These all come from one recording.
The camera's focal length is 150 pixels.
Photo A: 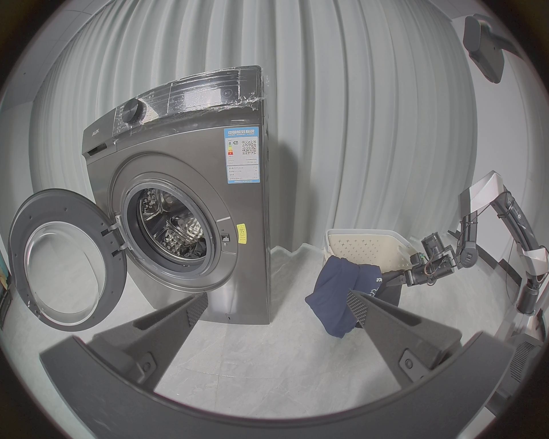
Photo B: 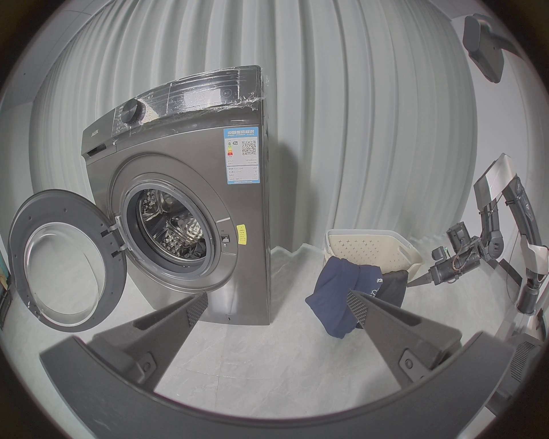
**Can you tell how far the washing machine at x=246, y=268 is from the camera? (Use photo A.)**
397 mm

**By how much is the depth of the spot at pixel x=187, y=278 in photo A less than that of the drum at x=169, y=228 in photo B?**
243 mm

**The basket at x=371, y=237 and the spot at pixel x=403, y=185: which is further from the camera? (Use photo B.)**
the spot at pixel x=403, y=185

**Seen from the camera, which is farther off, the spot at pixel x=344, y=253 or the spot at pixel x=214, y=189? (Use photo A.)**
the spot at pixel x=344, y=253

